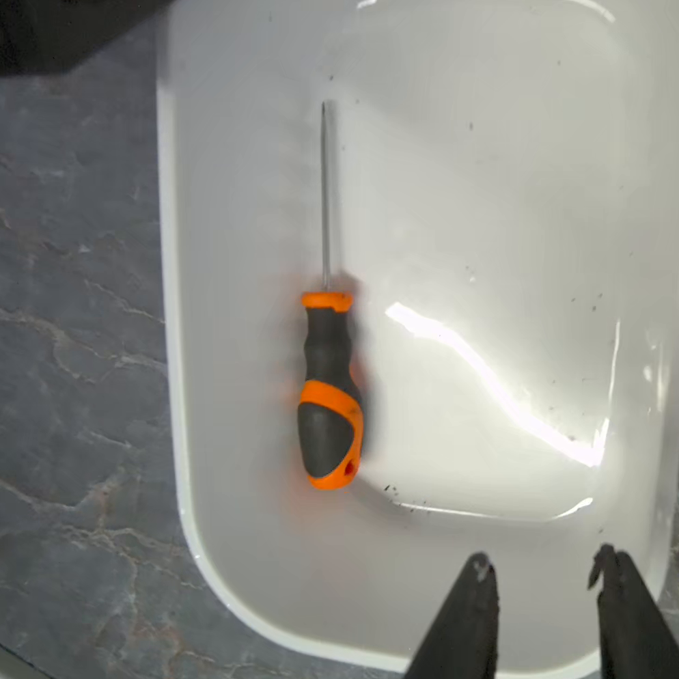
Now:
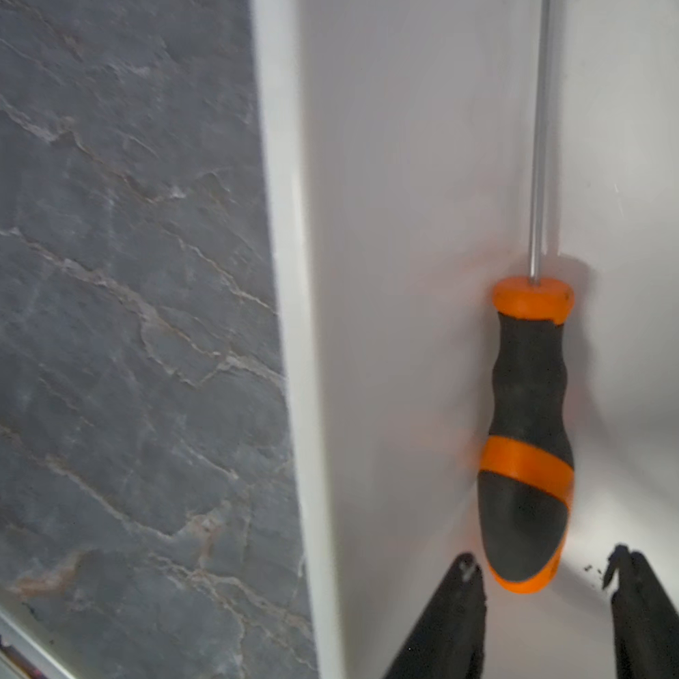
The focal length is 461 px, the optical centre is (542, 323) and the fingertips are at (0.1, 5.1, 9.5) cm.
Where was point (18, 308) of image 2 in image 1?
out of view
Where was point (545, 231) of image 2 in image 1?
[332, 260]
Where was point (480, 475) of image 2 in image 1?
[299, 412]
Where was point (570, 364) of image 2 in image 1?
[353, 339]
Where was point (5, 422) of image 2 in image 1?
out of view
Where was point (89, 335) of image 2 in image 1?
[9, 360]
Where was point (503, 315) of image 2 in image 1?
[308, 309]
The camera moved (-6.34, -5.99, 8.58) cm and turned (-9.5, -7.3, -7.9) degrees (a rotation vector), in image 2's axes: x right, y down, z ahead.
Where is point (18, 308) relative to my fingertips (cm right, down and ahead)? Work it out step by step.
Same point in image 1: out of view, so can't triangulate
Depth by eye ~ 16.5 cm
Right of the camera = (x - centre x) * depth / focal length = (18 - 542) * 16.5 / 461 = -18.8 cm
Down from the camera = (y - centre y) * depth / focal length = (308 - 323) * 16.5 / 461 = -0.5 cm
Offset = (right, down, depth) - fingertips = (-18.8, -0.5, 16.5) - (0.1, 5.1, 9.5) = (-18.9, -5.6, 7.0) cm
Would closing now pinch that exact spot? no
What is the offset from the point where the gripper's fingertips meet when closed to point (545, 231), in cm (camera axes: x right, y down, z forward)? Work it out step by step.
Same point in image 1: (332, 260)
Lens distortion: small
With the camera's turn undone = (332, 260) rotated by (9.5, 7.3, 7.9) degrees = (408, 160)
Shift in x = 408 - 545 = -137 px
Pixels from centre = 408 - 542 = -134 px
Depth = (focal length * move right - pixels from centre * move ahead) / shift = (461 * (-6.34) - (-134) * 8.58) / (-137) = (-2922.74 - (-1149.72)) / (-137) = -1773.02 / (-137) = 12.9 cm
Right of the camera ~ 0.1 cm
Down from the camera ~ -2.4 cm
Offset = (right, down, depth) - fingertips = (0.1, -2.4, 12.9) - (0.1, 5.1, 9.5) = (0.0, -7.5, 3.4) cm
Would closing now pinch that exact spot? no
